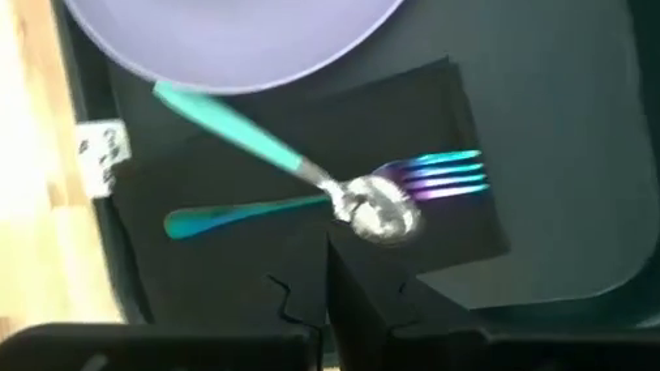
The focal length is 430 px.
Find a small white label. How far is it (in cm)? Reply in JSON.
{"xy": [102, 152], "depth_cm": 28.4}
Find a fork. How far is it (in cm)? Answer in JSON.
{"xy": [217, 216], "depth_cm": 27.9}
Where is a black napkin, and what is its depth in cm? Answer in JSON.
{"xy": [438, 148], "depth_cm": 24.4}
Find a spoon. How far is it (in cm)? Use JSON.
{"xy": [282, 158], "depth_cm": 26.3}
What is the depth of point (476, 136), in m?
0.24
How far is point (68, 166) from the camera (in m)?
0.32
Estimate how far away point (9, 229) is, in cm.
33.3
